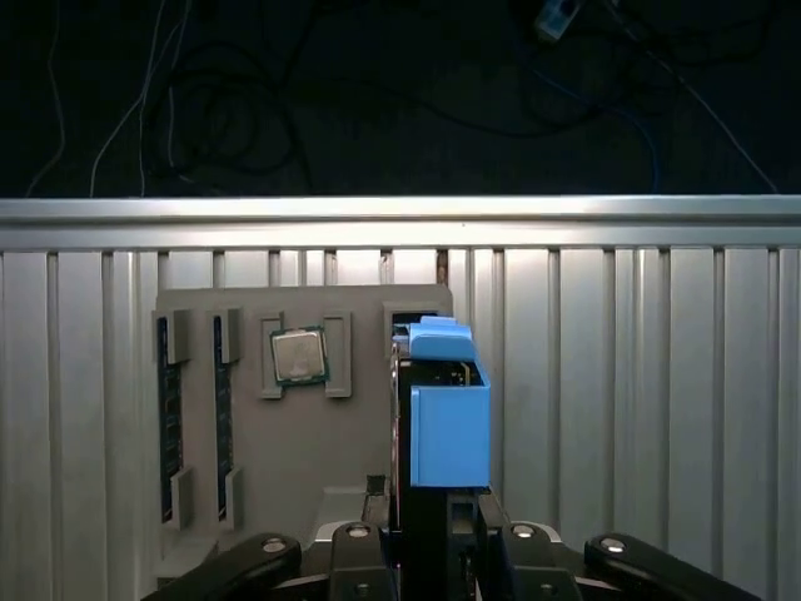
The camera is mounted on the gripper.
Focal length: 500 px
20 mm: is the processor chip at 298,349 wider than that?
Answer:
yes
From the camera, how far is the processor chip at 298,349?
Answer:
332 mm
